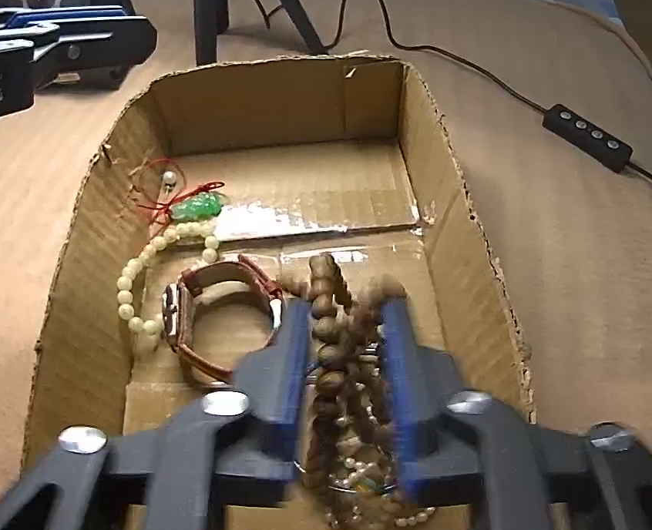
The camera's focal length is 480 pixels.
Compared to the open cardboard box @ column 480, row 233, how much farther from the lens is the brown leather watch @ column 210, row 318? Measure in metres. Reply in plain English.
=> The brown leather watch @ column 210, row 318 is farther by 0.054 meters.
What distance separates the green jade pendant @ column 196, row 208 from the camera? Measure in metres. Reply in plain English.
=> Around 0.263 meters.
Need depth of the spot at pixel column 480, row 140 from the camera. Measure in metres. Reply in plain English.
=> 0.300 meters or so.
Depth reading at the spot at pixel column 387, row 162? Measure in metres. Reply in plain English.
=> It's roughly 0.283 meters from the lens.
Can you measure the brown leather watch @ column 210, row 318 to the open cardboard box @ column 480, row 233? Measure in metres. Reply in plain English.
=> roughly 0.136 meters
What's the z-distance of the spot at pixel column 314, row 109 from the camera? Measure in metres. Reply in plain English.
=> It's roughly 0.282 meters from the lens.
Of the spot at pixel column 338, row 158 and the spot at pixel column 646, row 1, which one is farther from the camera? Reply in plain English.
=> It's the spot at pixel column 646, row 1.
